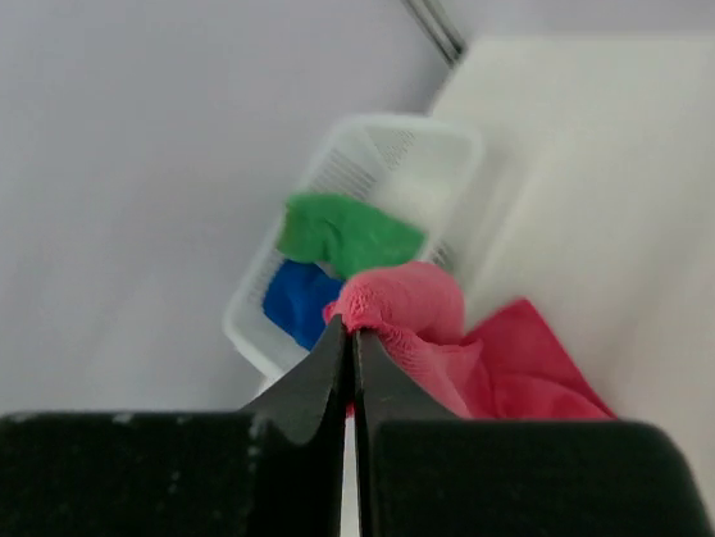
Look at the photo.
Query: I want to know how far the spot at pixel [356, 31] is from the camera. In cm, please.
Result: roughly 70.9 cm
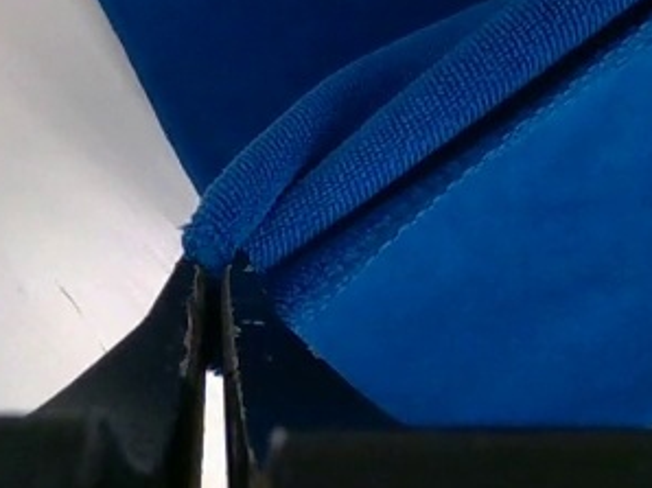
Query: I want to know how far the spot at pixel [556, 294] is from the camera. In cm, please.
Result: roughly 27.6 cm
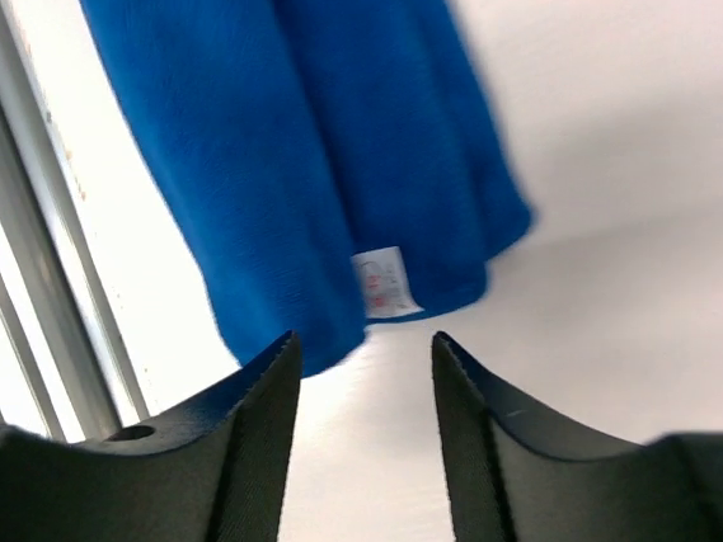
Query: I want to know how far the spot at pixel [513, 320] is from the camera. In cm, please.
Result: roughly 20.3 cm
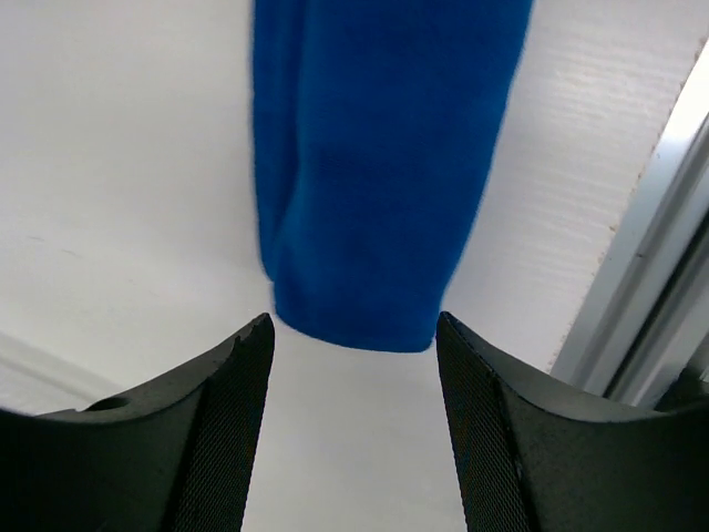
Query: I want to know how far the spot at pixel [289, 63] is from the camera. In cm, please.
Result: roughly 18.5 cm
